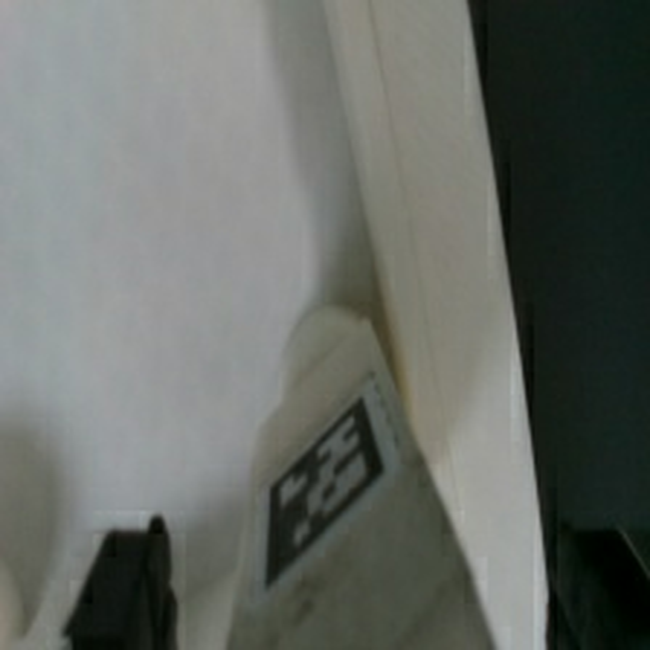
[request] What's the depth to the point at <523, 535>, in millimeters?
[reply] Roughly 119 millimeters.
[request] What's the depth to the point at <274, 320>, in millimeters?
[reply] Roughly 131 millimeters.
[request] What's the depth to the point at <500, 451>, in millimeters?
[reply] Roughly 115 millimeters.
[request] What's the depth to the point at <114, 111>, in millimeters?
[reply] Roughly 121 millimeters.
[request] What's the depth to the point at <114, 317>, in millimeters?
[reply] Roughly 127 millimeters.
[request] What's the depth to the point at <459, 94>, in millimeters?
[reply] Roughly 102 millimeters.
